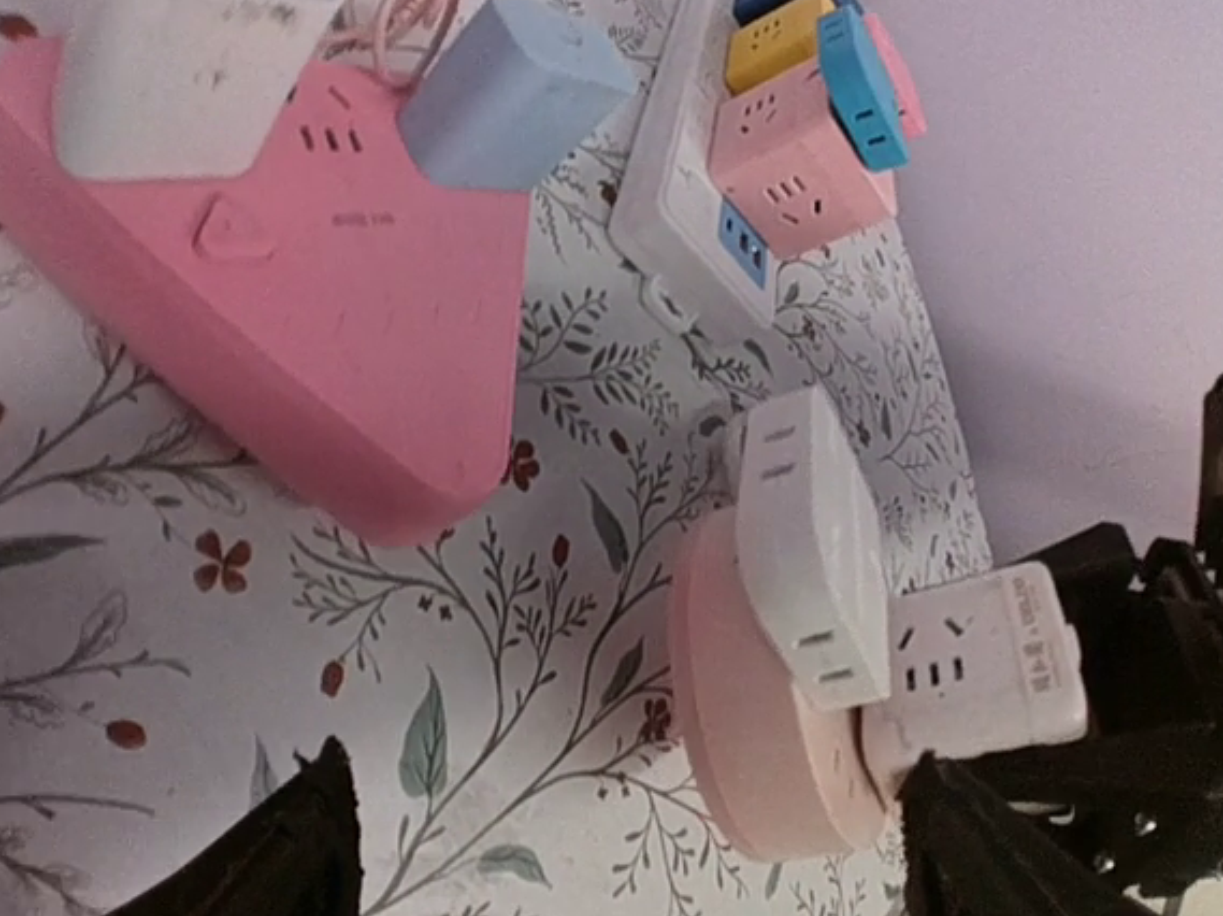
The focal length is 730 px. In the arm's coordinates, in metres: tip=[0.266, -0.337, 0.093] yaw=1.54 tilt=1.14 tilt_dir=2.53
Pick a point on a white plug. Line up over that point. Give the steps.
White plug: at (198, 24)
Spot straight below the gripper: (339, 766)
Gap right in the image ≈ -0.083 m
Gap up in the image ≈ 0.097 m
Image right, in the arm's axes = (cos(yaw), sin(yaw)) = (cos(1.54), sin(1.54)) = (0.031, 1.000)
Image up, in the arm's axes = (-sin(yaw), cos(yaw)) = (-1.000, 0.031)
Move = gap right * image right + gap up * image up = -0.083 * (0.031, 1.000) + 0.097 * (-1.000, 0.031) = (-0.100, -0.080) m
Target = tip + move = (0.266, -0.337) + (-0.100, -0.080) = (0.166, -0.417) m
Length of the move = sqrt((-0.100)^2 + (-0.080)^2) = 0.128 m
Lined up already (within 0.02 m)? 0.128 >= 0.02, so no
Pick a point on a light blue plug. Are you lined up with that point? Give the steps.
Light blue plug: at (529, 78)
Spot straight below the gripper: (339, 766)
Gap right in the image ≈ -0.021 m (measured parallel to the ground, though from here the point appears right of the landing spot)
Gap up in the image ≈ 0.133 m
Image right, in the arm's axes = (cos(yaw), sin(yaw)) = (cos(1.54), sin(1.54)) = (0.031, 1.000)
Image up, in the arm's axes = (-sin(yaw), cos(yaw)) = (-1.000, 0.031)
Move = gap right * image right + gap up * image up = -0.021 * (0.031, 1.000) + 0.133 * (-1.000, 0.031) = (-0.134, -0.017) m
Target = tip + move = (0.266, -0.337) + (-0.134, -0.017) = (0.132, -0.354) m
Length of the move = sqrt((-0.134)^2 + (-0.017)^2) = 0.135 m
Lined up (within 0.02 m)? 0.135 >= 0.02, so no
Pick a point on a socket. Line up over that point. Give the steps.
Socket: at (667, 216)
Spot straight below the gripper: (339, 766)
Gap right in the image ≈ 0.080 m
Gap up in the image ≈ 0.185 m
Image right, in the arm's axes = (cos(yaw), sin(yaw)) = (cos(1.54), sin(1.54)) = (0.031, 1.000)
Image up, in the arm's axes = (-sin(yaw), cos(yaw)) = (-1.000, 0.031)
Move = gap right * image right + gap up * image up = 0.080 * (0.031, 1.000) + 0.185 * (-1.000, 0.031) = (-0.183, 0.086) m
Target = tip + move = (0.266, -0.337) + (-0.183, 0.086) = (0.083, -0.251) m
Length of the move = sqrt((-0.183)^2 + 0.086^2) = 0.202 m
Lined up already (within 0.02 m)? 0.202 >= 0.02, so no
